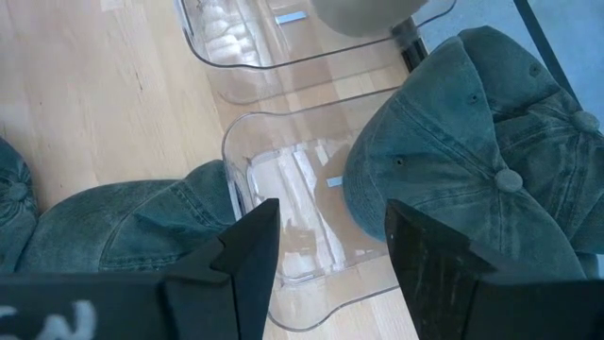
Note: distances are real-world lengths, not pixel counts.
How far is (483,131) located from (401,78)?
195mm

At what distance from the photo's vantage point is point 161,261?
27.1cm

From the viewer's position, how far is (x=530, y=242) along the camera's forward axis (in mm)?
197

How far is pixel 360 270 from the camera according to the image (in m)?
0.34

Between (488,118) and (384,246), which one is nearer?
(488,118)

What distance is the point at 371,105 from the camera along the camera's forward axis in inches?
14.78

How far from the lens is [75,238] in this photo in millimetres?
275

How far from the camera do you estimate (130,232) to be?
0.859 feet

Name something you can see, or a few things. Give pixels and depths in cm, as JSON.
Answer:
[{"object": "green hat", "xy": [473, 142], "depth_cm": 21.4}]

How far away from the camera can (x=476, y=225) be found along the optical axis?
7.96 inches

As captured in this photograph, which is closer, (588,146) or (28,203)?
(588,146)

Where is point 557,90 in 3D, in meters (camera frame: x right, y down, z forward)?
(0.188, -0.059, 0.224)

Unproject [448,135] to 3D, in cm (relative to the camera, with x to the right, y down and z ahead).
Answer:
(10.0, -2.4, 20.8)

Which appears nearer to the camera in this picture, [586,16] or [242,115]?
[242,115]

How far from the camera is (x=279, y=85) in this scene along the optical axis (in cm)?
36.8

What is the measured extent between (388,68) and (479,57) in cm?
17.2

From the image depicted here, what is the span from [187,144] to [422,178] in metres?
0.25

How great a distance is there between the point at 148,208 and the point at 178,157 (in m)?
0.09
